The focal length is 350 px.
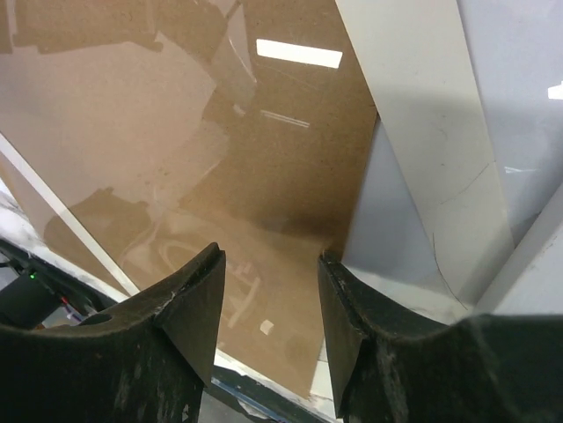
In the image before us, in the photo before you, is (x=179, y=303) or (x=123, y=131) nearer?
(x=179, y=303)

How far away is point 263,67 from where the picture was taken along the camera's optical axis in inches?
4.33

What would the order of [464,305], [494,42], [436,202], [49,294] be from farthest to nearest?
[49,294]
[464,305]
[436,202]
[494,42]

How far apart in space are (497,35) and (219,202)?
0.408 ft

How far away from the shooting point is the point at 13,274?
0.475 meters

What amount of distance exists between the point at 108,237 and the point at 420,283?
22.7 centimetres

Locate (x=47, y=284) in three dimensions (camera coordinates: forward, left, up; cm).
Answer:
(43.8, 30.5, -9.0)

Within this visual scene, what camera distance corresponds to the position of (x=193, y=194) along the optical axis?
0.565ft

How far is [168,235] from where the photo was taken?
0.701 ft

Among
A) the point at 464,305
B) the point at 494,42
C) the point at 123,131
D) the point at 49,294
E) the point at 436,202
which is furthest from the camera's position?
the point at 49,294

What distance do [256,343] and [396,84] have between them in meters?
0.212

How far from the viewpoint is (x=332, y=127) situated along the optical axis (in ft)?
0.365

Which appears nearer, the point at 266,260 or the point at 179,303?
the point at 179,303

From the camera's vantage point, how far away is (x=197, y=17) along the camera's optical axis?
0.110 meters

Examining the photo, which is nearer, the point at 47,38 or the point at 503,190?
the point at 503,190

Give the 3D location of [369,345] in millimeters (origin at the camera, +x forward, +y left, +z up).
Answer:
(63, -16, -24)

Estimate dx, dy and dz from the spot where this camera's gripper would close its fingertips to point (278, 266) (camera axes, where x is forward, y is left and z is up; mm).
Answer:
(27, -3, -7)

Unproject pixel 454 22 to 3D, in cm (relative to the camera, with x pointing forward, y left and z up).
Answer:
(7.9, -3.9, 4.4)

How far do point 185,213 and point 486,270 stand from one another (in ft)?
0.471

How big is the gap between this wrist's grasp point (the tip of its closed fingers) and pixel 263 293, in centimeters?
5.9

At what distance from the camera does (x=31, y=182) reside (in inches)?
10.65

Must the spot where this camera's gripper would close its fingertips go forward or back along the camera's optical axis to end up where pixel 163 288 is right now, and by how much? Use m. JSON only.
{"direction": "back", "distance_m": 0.049}

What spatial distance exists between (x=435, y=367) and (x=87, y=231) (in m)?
0.293

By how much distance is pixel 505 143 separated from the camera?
8.9cm

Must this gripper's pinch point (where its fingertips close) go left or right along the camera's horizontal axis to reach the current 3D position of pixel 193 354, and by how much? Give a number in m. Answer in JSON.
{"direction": "left", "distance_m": 0.022}

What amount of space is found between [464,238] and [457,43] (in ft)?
0.200

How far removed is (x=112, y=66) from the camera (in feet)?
0.470
